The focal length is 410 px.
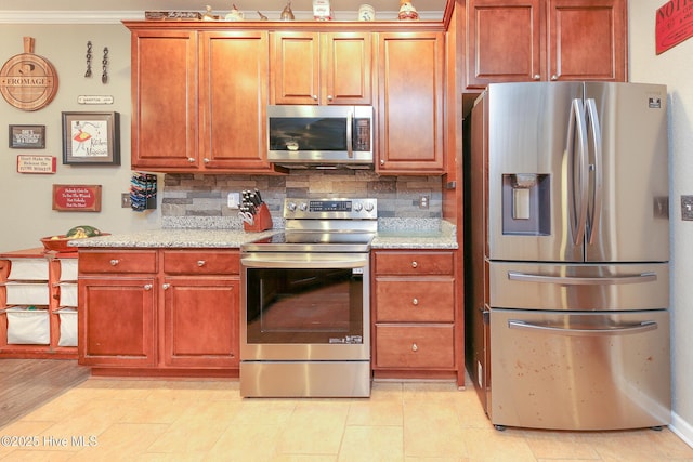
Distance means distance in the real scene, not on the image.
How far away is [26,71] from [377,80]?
269 cm

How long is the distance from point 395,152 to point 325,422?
168 centimetres

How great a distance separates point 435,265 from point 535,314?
0.59 meters

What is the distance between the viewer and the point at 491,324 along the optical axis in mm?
1967

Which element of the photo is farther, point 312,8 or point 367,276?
point 312,8

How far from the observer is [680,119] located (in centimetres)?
188

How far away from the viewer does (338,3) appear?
2.93 m

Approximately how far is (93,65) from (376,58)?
7.15ft

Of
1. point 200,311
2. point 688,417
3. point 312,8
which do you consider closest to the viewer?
point 688,417

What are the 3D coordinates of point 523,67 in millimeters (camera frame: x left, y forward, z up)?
(-996, 2279, 920)

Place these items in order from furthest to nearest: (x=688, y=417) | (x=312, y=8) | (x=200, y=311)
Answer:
(x=312, y=8) → (x=200, y=311) → (x=688, y=417)

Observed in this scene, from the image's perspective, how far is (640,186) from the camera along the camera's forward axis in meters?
1.87

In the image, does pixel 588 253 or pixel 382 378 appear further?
pixel 382 378

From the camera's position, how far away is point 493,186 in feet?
6.42

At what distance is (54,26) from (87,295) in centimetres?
219

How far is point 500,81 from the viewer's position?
90.3 inches

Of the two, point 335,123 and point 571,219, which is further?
point 335,123

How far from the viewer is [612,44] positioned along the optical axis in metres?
2.25

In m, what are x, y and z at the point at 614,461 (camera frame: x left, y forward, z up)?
(-1.12, 1.69, -0.96)

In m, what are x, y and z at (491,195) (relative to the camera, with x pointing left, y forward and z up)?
(-0.70, 1.96, 0.17)

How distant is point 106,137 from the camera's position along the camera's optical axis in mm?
3088

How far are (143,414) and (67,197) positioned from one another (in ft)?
6.36

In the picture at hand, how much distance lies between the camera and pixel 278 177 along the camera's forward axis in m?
3.06
